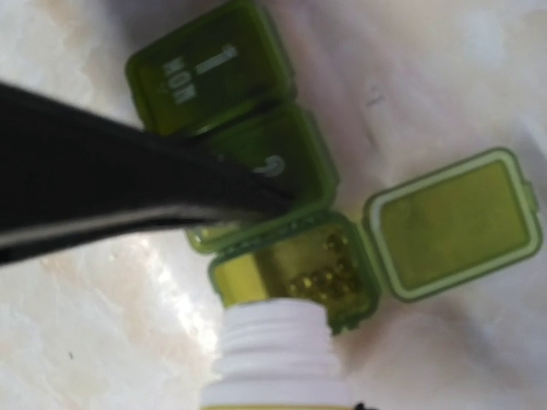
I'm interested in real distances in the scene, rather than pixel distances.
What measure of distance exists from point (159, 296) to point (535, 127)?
0.127 m

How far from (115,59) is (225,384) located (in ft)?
0.358

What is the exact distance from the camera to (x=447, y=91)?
117 mm

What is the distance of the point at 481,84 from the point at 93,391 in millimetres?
168

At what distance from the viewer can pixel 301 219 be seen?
0.106 metres

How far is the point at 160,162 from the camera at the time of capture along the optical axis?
66mm

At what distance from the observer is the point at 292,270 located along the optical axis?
109 mm

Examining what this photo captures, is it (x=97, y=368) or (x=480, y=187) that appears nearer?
(x=480, y=187)

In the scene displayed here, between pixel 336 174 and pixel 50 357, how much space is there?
129mm

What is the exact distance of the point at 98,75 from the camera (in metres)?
0.139

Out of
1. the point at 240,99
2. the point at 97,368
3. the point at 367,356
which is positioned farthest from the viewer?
the point at 97,368

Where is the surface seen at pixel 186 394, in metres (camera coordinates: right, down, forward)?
(-0.028, 0.065, 0.141)

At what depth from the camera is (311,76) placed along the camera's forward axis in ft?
0.409

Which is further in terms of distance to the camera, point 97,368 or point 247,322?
point 97,368

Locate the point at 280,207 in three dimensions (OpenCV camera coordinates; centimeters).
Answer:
(0.2, 0.1, 9.5)

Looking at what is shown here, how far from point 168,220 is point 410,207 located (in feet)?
0.188

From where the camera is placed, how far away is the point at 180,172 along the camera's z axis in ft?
0.226

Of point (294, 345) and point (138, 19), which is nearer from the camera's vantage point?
point (294, 345)

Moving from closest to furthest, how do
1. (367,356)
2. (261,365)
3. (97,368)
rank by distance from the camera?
(261,365) < (367,356) < (97,368)

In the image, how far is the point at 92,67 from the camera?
0.139m

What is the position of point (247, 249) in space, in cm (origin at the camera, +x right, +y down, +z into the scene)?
(-0.6, 1.1, 11.0)

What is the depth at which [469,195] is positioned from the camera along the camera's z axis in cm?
10.1

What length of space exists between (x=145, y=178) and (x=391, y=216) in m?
0.064
